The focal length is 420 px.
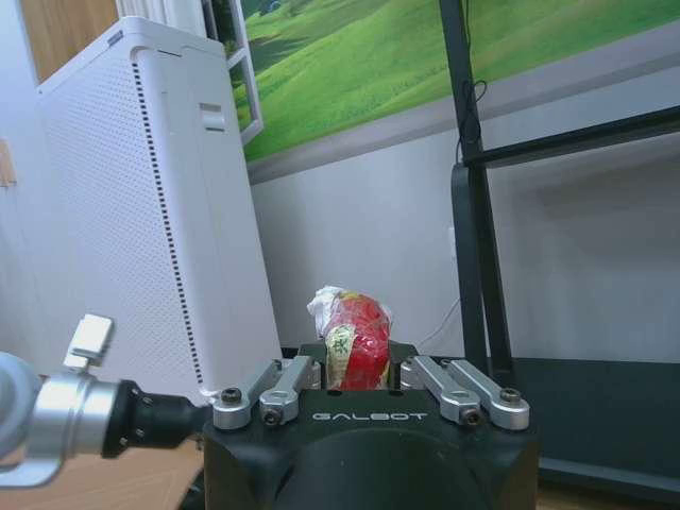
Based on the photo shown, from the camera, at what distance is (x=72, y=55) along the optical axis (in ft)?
4.613

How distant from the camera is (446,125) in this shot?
1090mm

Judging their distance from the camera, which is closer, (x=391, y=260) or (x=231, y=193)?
(x=231, y=193)

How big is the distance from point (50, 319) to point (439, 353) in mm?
1448

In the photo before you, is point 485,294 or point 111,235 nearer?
point 485,294

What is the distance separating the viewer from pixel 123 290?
3.817 ft

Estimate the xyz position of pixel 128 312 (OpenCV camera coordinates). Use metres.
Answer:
(-0.584, 0.153, 1.173)

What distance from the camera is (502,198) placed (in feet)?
3.422

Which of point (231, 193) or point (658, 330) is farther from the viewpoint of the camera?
point (231, 193)

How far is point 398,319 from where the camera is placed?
1.279 m

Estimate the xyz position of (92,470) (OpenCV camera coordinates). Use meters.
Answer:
(-0.603, 0.529, 1.033)

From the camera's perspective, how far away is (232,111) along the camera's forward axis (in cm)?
117.3

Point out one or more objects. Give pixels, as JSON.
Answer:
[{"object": "crumpled red-and-white scrap", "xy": [354, 338]}]

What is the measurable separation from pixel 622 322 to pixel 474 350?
398mm

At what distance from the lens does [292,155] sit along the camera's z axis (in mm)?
1404

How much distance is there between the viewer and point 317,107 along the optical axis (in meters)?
1.315

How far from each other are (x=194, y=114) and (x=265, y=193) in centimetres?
47.4

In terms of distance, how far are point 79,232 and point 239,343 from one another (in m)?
0.625
